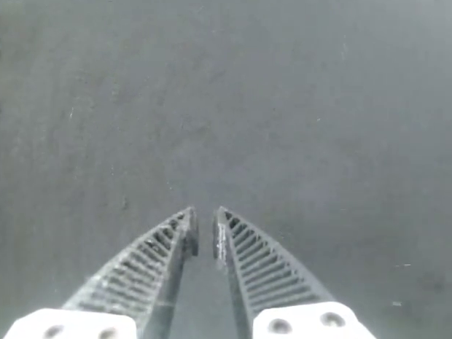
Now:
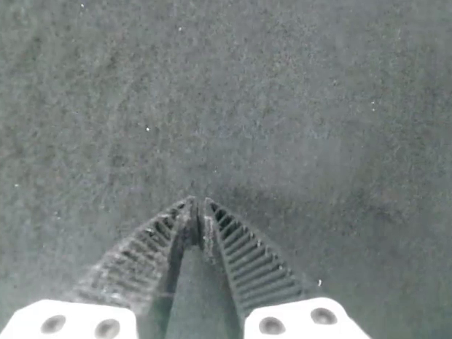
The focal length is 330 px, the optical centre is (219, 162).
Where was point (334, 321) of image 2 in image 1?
on the gripper
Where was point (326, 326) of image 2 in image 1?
on the gripper
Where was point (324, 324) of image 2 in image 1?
on the gripper
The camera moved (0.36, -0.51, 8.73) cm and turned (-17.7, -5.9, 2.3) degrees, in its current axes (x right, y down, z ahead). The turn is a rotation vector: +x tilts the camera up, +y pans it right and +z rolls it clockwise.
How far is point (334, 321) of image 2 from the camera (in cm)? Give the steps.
Match in image 1: it moves with the camera, so can't triangulate
Estimated depth ≈ 7.6 cm
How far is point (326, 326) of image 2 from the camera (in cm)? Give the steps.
Match in image 1: it moves with the camera, so can't triangulate
Estimated depth ≈ 7.4 cm
